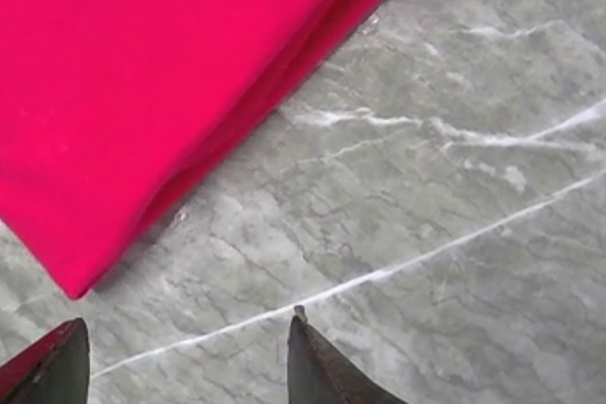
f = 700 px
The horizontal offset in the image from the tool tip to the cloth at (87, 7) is 0.040 meters to the left.
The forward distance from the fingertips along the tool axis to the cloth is 0.148 meters.
